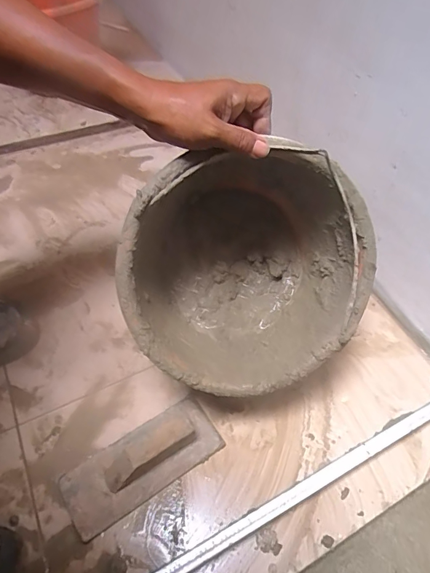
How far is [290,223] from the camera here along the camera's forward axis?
0.568 meters

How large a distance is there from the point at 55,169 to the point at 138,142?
18.6 cm

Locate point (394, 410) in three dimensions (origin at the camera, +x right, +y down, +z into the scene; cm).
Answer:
(24.5, 17.0, 52.2)

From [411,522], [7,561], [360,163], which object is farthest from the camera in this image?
[360,163]

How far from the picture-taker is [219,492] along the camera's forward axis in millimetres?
468

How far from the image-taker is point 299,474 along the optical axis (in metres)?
0.478

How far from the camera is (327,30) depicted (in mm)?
594

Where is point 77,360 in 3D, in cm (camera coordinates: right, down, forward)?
(-19.3, 10.6, 57.6)

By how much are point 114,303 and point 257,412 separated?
0.906ft

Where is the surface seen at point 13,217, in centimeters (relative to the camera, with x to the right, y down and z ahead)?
(-36.7, -12.6, 75.0)

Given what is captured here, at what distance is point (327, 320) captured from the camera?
1.516ft

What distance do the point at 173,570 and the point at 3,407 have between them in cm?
29.8

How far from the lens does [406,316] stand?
0.588 m

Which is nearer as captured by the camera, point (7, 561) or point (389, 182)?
point (7, 561)

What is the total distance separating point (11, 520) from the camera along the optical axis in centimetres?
45.2

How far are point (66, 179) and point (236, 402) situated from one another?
0.565 meters

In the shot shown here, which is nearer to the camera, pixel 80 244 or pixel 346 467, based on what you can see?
pixel 346 467

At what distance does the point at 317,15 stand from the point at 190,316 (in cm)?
50.1

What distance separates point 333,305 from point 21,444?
421 mm

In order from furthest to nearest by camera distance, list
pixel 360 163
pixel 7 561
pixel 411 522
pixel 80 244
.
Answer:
pixel 80 244 → pixel 360 163 → pixel 411 522 → pixel 7 561

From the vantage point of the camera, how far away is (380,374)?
55.4 centimetres

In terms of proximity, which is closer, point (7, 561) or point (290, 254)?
point (7, 561)

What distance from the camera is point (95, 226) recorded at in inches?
28.98
